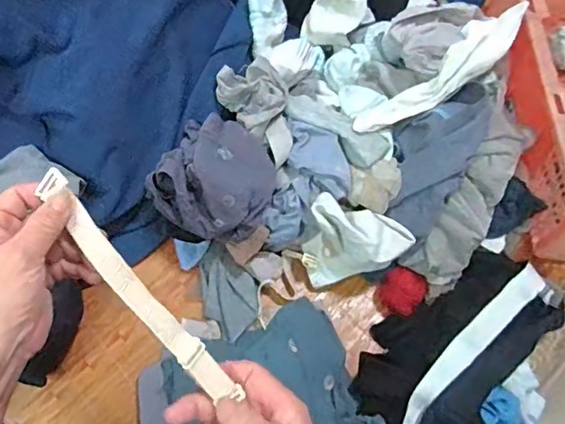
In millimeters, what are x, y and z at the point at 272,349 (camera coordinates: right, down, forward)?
(-15, 157, 606)

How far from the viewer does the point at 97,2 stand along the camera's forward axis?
55.6 cm

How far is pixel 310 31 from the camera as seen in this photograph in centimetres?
75.0

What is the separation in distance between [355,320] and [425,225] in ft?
0.49

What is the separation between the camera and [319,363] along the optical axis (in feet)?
2.02

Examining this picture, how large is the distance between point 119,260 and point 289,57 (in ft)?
1.57

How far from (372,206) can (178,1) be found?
0.36m

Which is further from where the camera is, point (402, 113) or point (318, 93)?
point (318, 93)

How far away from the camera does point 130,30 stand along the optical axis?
0.57 metres

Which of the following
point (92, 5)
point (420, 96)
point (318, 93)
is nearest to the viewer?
point (92, 5)

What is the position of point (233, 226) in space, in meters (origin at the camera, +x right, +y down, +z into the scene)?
(-0.058, 0.016, 0.578)

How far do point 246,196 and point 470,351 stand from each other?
11.49 inches

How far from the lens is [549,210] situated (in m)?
0.66

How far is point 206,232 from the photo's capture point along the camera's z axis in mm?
576

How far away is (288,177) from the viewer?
2.034 ft

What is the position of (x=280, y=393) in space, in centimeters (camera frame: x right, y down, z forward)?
(-0.4, 13.3, 39.3)

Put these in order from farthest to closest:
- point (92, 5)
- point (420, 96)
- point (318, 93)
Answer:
point (318, 93) → point (420, 96) → point (92, 5)

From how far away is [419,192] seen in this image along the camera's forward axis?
603mm

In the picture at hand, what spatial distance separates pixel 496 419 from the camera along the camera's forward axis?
599mm

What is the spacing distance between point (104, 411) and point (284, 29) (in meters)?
0.57

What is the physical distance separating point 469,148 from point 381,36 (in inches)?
8.81

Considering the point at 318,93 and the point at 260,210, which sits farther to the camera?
the point at 318,93

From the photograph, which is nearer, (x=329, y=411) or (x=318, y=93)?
(x=329, y=411)
